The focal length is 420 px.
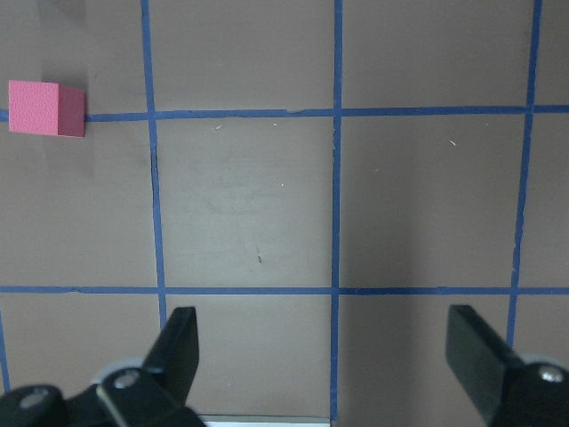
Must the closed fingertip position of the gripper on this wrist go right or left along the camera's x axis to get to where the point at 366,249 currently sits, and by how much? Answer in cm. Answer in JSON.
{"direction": "right", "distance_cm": 8.9}

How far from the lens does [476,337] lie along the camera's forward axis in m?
0.120

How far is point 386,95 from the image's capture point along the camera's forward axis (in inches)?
20.67

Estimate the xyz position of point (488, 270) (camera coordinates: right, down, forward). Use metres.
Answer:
(0.263, 0.079, 0.556)

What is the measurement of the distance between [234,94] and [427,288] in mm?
362

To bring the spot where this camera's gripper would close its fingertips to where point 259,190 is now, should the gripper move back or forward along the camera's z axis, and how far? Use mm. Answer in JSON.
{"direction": "forward", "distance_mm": 391}

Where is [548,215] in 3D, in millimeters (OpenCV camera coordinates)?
(336, 5, 542)

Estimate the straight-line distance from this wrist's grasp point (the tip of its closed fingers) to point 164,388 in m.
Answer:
0.068

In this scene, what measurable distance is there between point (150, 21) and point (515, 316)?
61.5 centimetres

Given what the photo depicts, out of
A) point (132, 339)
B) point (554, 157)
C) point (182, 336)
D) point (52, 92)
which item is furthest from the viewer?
point (132, 339)

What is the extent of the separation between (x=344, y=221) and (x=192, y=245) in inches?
8.19

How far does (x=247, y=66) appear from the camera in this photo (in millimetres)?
525

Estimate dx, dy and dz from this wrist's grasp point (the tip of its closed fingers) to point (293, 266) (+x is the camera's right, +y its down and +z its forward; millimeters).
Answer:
(-9, 35, 406)

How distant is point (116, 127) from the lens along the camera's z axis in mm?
543

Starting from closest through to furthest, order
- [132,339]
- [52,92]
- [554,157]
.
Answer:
[52,92], [554,157], [132,339]

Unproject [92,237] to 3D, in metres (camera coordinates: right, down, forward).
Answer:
(-0.272, 0.036, 0.569)

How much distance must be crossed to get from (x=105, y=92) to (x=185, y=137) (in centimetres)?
11.7

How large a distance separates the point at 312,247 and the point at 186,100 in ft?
0.828

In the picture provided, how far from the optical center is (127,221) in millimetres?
563

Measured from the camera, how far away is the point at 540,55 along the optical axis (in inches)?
20.10

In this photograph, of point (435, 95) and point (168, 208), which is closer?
point (435, 95)

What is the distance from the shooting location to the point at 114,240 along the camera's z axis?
22.37 inches

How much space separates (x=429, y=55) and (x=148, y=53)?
1.161 ft

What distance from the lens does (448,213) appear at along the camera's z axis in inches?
21.49

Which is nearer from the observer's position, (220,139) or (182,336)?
(182,336)

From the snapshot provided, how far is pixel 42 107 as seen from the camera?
0.485 meters

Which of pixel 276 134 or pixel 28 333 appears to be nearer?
pixel 276 134
